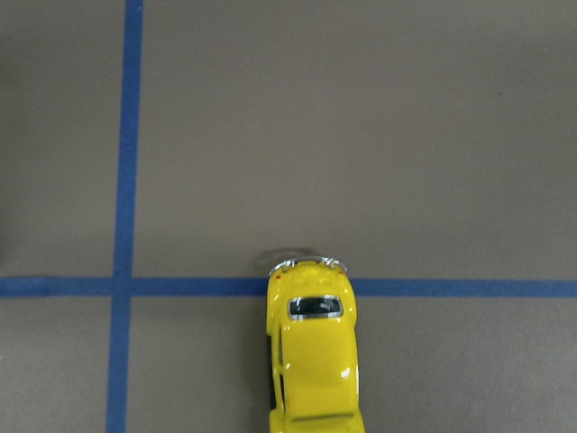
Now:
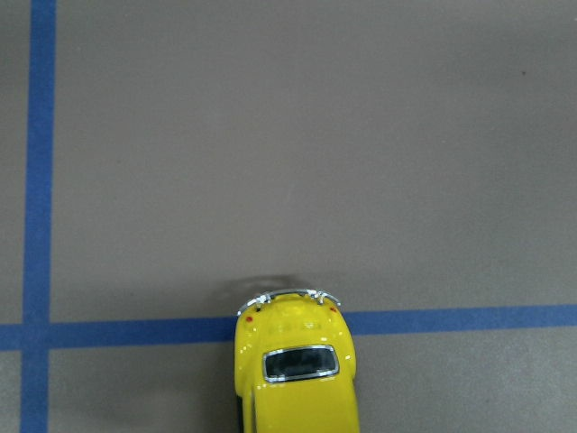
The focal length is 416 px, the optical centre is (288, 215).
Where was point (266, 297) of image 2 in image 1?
[290, 262]
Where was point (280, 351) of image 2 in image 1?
[300, 298]
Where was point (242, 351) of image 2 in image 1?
[272, 301]
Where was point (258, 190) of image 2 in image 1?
[287, 184]
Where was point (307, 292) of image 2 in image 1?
[322, 260]
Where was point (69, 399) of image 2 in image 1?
[145, 333]
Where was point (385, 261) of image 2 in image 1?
[384, 241]
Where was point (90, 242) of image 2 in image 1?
[163, 218]
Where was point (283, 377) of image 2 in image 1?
[302, 315]
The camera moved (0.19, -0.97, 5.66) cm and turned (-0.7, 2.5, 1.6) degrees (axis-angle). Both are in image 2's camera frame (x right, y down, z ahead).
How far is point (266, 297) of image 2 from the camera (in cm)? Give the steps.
Match in image 1: (290, 262)
Lens distortion: small
Without the rotation = (290, 262) rotated by (0.7, -2.5, -1.6) degrees = (273, 257)
Disparity in y = 257 - 297 = -40 px
Pixels from centre = 257 - 215 = 42 px
Depth = (focal length * move down - pixels from centre * move ahead) / disparity = (416 * (-0.97) - 42 * 5.66) / (-40) = (-403.52 - 237.72) / (-40) = -641.24 / (-40) = 16.0 cm
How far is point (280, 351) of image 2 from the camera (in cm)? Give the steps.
Match in image 1: (300, 298)
Lens distortion: small
Without the rotation = (300, 298) rotated by (0.7, -2.5, -1.6) degrees = (284, 293)
Disparity in y = 293 - 351 = -58 px
Pixels from centre = 293 - 215 = 78 px
Depth = (focal length * move down - pixels from centre * move ahead) / disparity = (416 * (-0.97) - 78 * 5.66) / (-58) = (-403.52 - 441.48) / (-58) = -845 / (-58) = 14.6 cm
